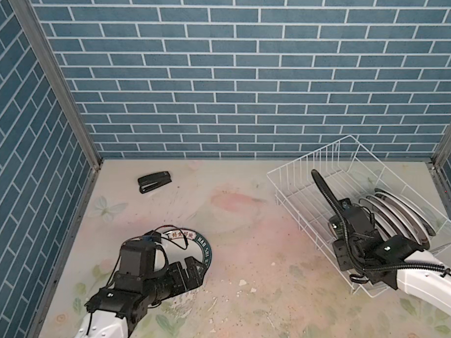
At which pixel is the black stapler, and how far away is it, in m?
(149, 183), 1.135 m
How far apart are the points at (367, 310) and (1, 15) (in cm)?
111.2
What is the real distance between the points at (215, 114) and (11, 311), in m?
0.746
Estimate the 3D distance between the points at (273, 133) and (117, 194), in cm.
53.8
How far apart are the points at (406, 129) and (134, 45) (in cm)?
86.4
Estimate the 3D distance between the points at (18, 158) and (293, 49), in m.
0.740
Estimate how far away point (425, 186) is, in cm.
119.6
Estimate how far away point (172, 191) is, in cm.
114.2
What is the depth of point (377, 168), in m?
1.098
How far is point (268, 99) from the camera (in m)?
1.087
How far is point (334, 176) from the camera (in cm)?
116.0
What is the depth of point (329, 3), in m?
0.872
